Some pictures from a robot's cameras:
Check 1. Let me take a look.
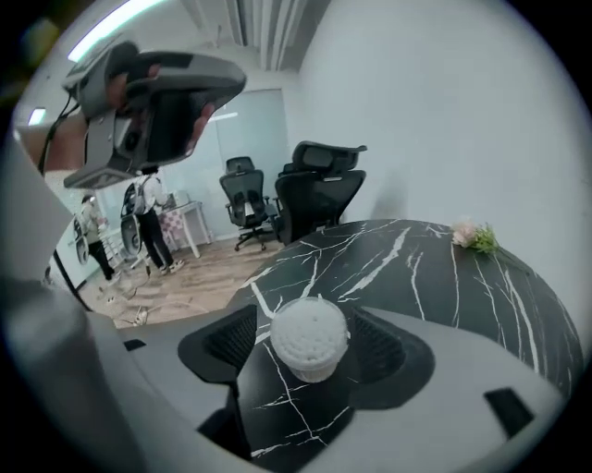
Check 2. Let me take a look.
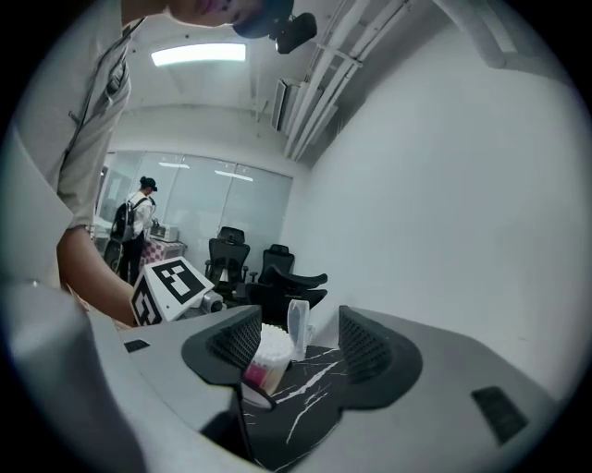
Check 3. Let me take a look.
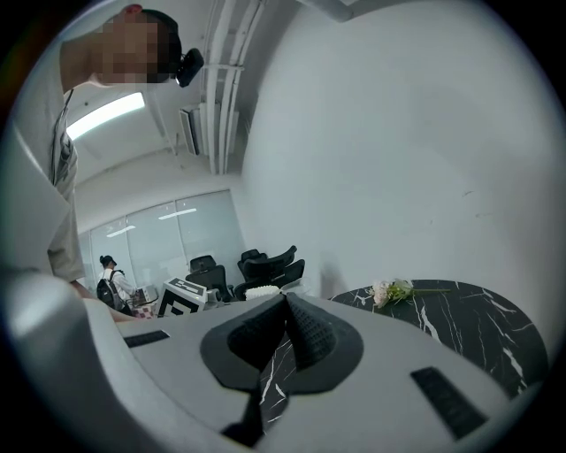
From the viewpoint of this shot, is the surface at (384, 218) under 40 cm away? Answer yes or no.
no
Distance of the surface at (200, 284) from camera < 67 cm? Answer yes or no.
no
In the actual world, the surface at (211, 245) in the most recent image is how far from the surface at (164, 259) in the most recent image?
around 93 cm
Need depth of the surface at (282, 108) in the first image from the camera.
around 180 cm
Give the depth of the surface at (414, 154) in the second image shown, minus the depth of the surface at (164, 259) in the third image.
-128 cm
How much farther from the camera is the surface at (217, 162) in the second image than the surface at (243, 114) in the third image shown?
49 cm
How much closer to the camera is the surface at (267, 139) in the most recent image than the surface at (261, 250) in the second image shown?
119 cm
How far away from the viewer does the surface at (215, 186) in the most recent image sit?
around 252 cm
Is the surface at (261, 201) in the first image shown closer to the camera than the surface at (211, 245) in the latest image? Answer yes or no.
yes
